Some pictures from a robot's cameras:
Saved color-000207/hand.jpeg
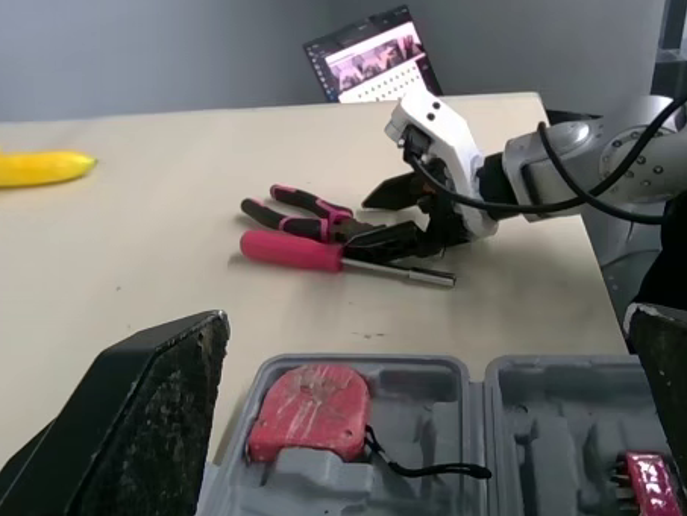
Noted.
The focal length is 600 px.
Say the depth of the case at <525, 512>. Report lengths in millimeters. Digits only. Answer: 249
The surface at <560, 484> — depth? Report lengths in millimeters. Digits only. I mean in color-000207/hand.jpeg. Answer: 256
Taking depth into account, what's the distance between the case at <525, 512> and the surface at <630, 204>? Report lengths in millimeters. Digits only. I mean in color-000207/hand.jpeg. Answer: 210
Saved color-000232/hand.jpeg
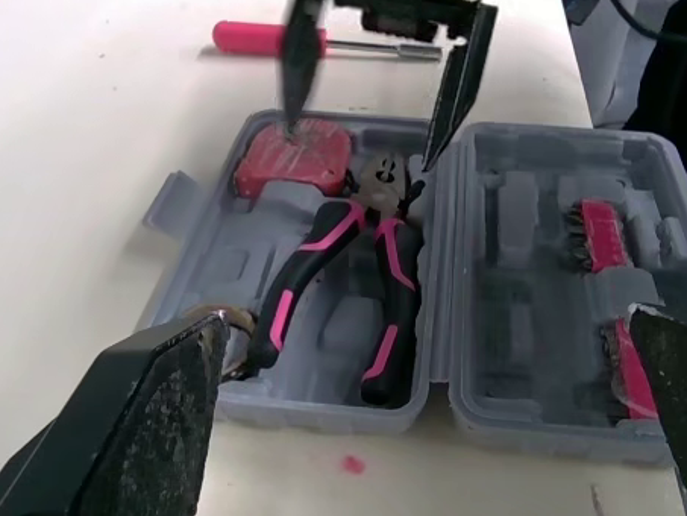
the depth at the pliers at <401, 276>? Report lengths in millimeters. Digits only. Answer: 258
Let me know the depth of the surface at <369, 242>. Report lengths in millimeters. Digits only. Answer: 294
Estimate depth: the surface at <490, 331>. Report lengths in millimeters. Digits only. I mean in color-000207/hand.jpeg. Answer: 370
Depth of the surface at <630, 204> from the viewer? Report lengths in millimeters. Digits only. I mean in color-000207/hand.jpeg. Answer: 364
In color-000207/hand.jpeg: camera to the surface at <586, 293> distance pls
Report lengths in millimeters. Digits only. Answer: 383
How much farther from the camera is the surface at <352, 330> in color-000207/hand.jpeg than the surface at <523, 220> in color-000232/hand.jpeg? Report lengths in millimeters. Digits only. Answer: 107
